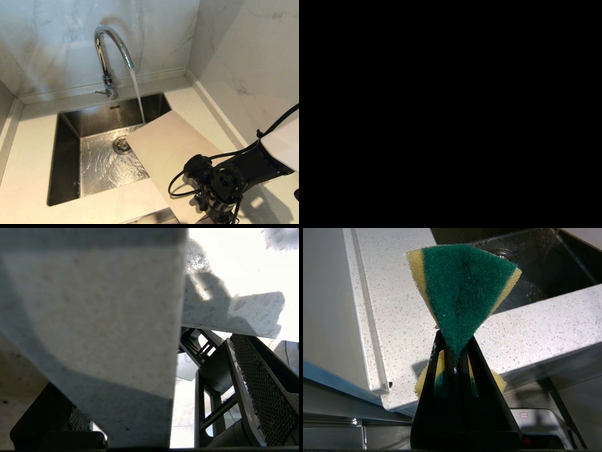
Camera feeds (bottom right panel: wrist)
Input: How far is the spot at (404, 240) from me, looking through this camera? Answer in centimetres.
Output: 42.5 cm
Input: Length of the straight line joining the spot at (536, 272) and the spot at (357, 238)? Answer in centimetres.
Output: 52.7 cm
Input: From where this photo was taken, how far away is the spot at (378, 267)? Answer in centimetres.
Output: 39.0 cm
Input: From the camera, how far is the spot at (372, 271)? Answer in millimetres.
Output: 386 mm
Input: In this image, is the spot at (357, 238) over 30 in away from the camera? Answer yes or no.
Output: no
